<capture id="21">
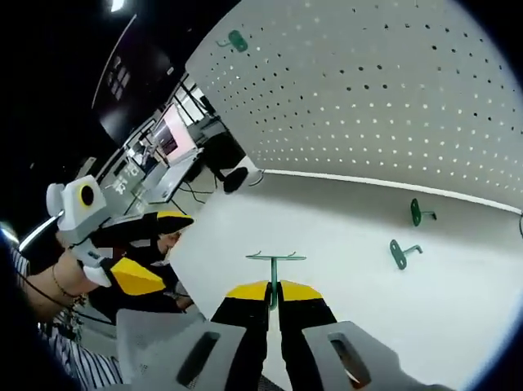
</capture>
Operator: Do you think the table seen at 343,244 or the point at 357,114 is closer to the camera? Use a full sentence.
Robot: Between the table seen at 343,244 and the point at 357,114, the one closer to the camera is the point at 357,114.
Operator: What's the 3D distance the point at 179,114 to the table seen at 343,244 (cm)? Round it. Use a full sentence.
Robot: The direct distance between the point at 179,114 and the table seen at 343,244 works out to 69cm.
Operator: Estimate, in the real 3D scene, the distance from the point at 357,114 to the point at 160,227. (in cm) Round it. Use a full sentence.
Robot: The 3D distance between the point at 357,114 and the point at 160,227 comes to 30cm.
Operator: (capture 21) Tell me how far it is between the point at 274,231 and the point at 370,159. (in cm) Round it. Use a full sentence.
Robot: The distance from the point at 274,231 to the point at 370,159 is 22cm.
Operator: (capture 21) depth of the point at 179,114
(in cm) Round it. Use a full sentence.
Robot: The camera sees the point at 179,114 at a depth of 54cm.
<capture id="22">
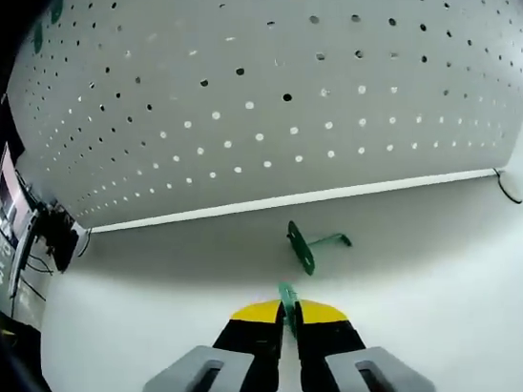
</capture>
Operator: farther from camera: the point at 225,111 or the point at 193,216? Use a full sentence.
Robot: Of the two, the point at 225,111 and the point at 193,216, the farther is the point at 193,216.
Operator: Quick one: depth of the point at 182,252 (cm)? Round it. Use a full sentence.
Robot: The point at 182,252 is at a depth of 19cm.
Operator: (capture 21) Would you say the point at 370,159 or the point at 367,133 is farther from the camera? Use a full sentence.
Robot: Seen from the camera, of the point at 370,159 and the point at 367,133 the further one is the point at 370,159.
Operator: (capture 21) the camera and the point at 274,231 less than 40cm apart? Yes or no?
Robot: yes
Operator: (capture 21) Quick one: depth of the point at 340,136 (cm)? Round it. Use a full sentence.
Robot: The camera sees the point at 340,136 at a depth of 25cm.
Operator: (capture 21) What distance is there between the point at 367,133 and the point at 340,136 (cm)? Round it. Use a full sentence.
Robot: Between the point at 367,133 and the point at 340,136, the distance is 5cm.
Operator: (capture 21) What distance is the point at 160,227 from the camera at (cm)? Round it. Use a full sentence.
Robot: The distance from the camera to the point at 160,227 is 18cm.
